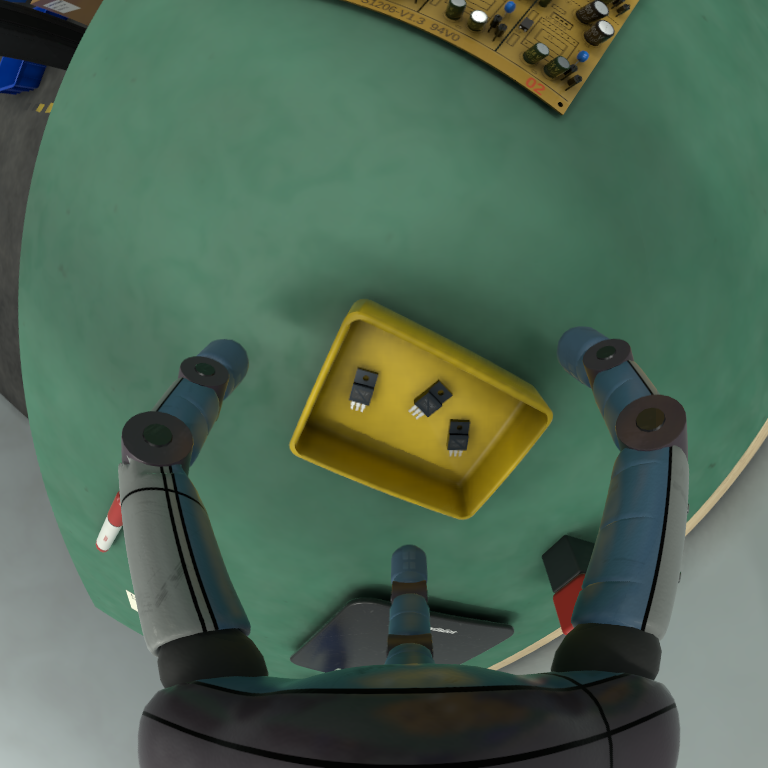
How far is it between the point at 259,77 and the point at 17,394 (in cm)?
232.2

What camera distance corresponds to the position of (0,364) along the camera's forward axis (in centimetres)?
111.4

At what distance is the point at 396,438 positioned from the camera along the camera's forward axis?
0.178 meters

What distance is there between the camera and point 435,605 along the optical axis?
257 mm

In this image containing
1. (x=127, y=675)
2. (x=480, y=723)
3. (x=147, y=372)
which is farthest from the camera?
(x=127, y=675)

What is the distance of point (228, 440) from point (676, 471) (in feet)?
0.671

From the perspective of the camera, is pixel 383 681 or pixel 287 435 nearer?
pixel 383 681

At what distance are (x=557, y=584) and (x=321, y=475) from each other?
0.179m

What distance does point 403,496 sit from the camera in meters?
0.163

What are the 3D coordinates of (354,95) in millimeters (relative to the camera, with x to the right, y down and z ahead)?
(-13, -122, 111)

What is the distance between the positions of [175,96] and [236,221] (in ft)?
0.268

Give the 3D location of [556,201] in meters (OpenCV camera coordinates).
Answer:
(0.077, -0.081, 0.126)

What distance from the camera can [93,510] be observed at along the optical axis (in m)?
0.242

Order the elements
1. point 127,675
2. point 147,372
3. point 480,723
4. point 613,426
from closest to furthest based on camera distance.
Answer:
point 480,723, point 613,426, point 147,372, point 127,675

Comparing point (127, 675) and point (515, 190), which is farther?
point (127, 675)

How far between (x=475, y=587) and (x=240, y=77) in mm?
364

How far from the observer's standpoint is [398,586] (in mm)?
142

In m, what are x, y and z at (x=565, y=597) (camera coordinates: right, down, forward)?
(0.120, 0.141, 0.177)

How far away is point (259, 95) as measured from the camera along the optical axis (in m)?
0.110

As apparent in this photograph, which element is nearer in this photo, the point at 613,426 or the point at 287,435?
the point at 613,426

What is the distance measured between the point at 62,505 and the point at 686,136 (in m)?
0.599

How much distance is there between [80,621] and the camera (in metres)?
0.758

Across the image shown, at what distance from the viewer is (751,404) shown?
0.161 meters
